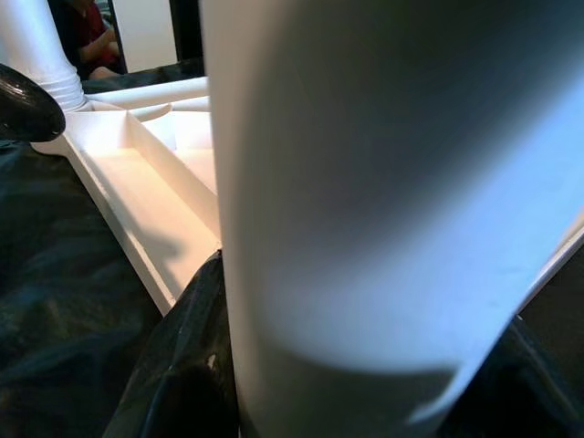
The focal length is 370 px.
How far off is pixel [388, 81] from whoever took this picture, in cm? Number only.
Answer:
4.0
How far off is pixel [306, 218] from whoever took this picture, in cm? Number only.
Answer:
4.8
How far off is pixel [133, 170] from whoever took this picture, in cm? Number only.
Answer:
26.8
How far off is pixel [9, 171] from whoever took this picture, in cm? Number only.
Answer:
27.1
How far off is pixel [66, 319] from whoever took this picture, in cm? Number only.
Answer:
16.7
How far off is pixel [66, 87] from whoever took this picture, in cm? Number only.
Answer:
28.2
